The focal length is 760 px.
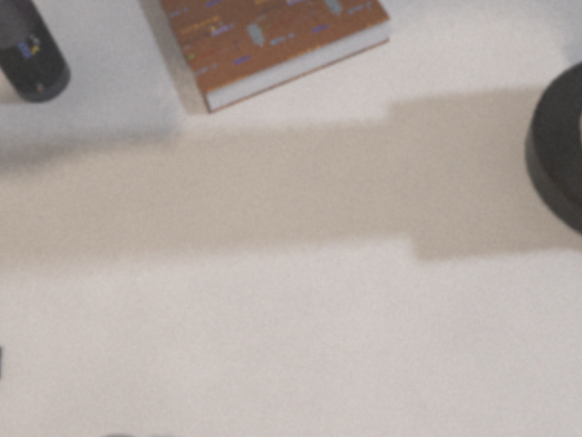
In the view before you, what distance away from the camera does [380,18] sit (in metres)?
0.55

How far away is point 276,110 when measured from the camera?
21.98 inches

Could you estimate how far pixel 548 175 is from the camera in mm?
486

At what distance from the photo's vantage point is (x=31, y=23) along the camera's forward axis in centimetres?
51.2

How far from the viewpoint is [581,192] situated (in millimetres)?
475

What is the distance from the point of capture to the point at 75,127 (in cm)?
56.6

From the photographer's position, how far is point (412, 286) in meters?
0.49

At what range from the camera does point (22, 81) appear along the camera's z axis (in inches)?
21.66
